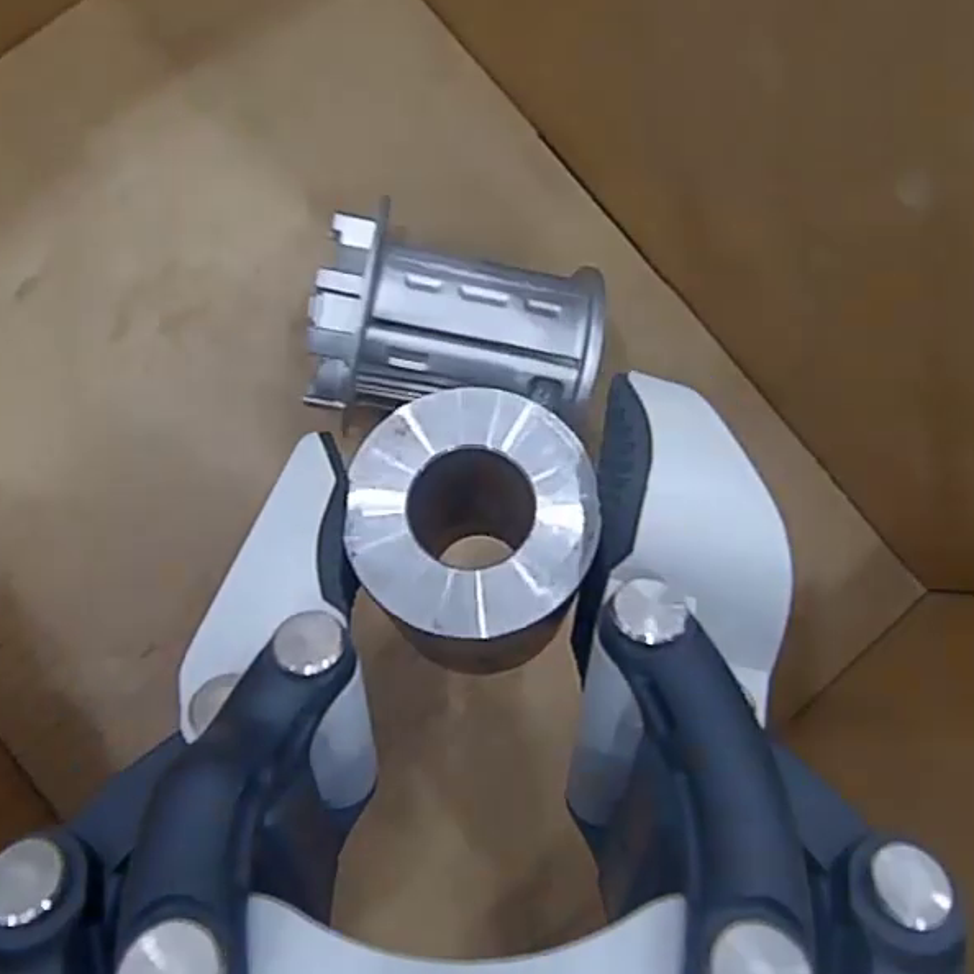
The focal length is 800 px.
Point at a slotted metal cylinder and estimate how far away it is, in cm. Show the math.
Pixel: (459, 333)
Edges: (308, 303), (605, 321)
Span in pixels = √((605 - 308)² + (321 - 303)²) = 298 px
True span ≈ 6.5 cm
Distance from the camera = focal length × true span / span in pixels = 800 × 6.5 / 298 = 17.4 cm
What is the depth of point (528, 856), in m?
0.201
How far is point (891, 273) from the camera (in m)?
0.151
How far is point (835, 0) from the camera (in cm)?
12.2
